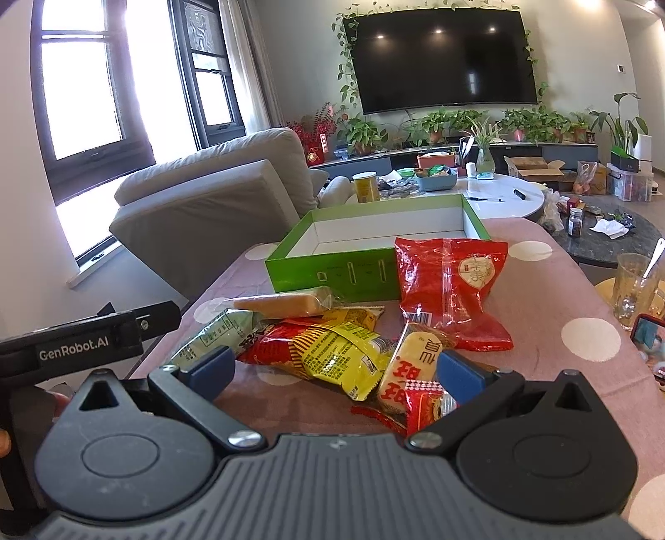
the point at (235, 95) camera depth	2.09 m.
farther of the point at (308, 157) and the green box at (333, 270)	The point at (308, 157).
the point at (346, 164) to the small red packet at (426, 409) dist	2.39 m.
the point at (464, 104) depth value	2.12 m.
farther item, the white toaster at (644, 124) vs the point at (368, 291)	Not found.
